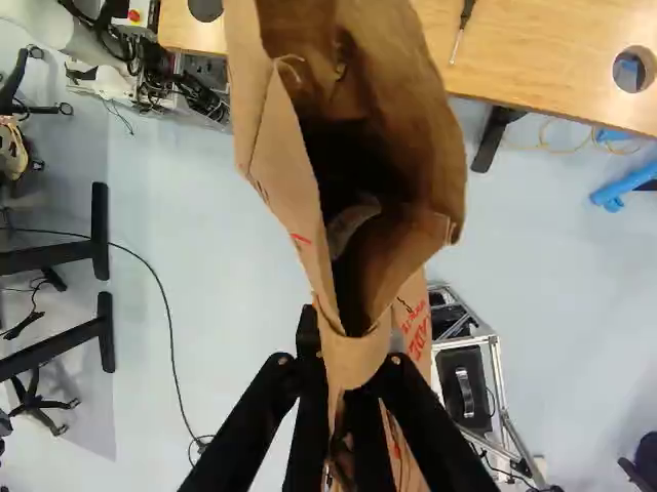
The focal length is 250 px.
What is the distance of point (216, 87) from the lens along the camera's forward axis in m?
1.033

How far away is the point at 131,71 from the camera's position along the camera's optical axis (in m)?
0.784

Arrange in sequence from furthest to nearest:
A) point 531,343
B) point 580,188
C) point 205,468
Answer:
point 531,343 > point 580,188 > point 205,468

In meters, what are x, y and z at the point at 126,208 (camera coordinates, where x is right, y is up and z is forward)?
(-1.231, 0.273, 1.407)

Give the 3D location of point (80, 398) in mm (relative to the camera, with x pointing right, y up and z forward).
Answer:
(-1948, -1085, 1775)

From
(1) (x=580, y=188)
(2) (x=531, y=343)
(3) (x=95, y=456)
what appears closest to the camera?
(1) (x=580, y=188)

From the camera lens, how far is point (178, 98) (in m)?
0.826

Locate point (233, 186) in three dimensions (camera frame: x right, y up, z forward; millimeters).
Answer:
(-550, 366, 1287)

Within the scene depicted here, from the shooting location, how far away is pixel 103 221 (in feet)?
4.647

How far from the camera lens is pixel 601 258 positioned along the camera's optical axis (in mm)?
1110

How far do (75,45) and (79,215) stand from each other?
1230 millimetres

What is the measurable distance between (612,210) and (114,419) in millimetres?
3286

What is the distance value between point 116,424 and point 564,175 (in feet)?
10.519

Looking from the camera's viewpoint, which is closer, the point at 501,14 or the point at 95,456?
the point at 501,14

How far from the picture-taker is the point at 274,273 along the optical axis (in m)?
1.354

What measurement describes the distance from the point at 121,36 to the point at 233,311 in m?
1.242

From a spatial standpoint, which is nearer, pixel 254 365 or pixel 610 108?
pixel 610 108

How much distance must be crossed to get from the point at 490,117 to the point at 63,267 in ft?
8.631

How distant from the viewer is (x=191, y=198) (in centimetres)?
133.4

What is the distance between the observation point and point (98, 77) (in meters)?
0.739

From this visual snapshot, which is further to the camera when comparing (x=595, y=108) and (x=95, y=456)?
(x=95, y=456)

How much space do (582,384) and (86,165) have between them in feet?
9.894

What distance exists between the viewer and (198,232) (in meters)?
1.369
